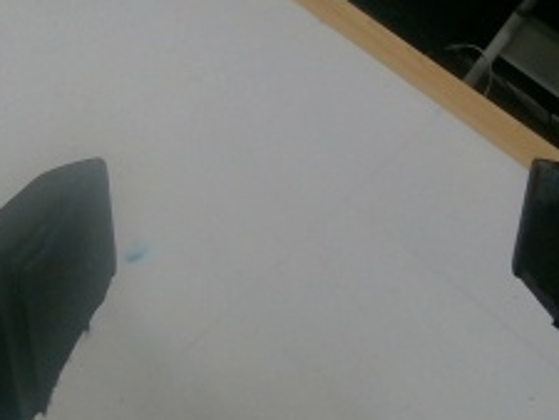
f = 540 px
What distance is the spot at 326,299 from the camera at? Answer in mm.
About 260 mm from the camera.
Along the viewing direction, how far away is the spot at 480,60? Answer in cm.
The spot at 480,60 sits about 158.8 cm away.
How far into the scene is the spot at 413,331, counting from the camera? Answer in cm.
Somewhere near 26.6 cm.
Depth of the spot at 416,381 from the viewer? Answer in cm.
I'd estimate 24.9 cm.
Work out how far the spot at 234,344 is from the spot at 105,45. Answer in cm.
It comes to 20.0 cm.
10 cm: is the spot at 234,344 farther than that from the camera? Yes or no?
Yes.
